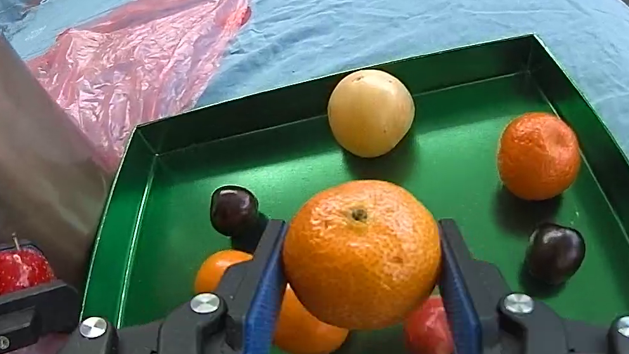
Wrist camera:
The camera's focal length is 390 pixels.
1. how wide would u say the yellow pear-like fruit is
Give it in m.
0.049 m
